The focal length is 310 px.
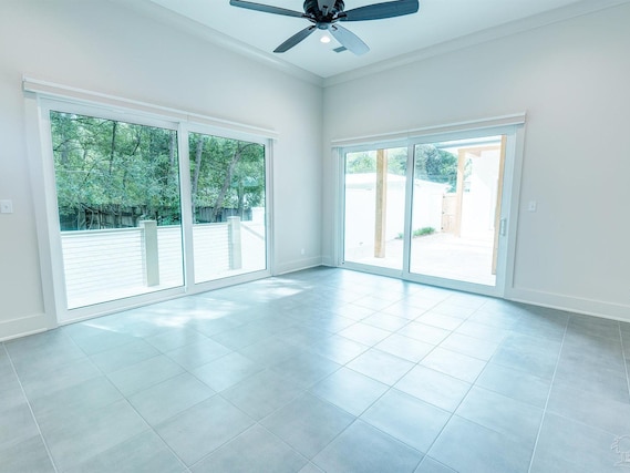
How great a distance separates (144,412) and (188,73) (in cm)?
366

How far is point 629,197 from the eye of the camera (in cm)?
315

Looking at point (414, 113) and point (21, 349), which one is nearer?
point (21, 349)

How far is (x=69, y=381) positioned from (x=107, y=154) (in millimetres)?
2288

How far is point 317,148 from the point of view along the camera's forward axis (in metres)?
5.69

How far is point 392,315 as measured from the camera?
345cm

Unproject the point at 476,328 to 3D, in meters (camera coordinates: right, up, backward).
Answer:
(1.61, -0.91, -3.08)

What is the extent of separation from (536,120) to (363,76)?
8.53 ft

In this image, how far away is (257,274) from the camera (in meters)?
4.99

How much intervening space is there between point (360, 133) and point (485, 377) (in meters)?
4.05

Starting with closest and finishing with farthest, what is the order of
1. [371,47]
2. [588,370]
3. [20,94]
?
[588,370] → [20,94] → [371,47]

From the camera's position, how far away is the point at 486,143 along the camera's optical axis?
411 cm

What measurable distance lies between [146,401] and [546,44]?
5.09 m

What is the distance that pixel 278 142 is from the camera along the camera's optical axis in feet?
16.5

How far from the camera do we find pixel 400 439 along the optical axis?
1.68 meters

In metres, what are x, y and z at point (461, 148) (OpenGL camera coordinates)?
(2.04, 1.22, -4.33)

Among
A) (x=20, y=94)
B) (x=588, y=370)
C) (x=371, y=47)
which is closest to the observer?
(x=588, y=370)

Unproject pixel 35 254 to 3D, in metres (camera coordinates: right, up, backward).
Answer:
(-2.62, -0.17, -2.96)

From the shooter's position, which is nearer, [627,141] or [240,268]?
[627,141]

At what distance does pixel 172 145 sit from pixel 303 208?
240cm

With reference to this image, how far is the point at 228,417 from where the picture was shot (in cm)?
186

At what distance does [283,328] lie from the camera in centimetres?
310

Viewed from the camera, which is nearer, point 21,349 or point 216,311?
point 21,349
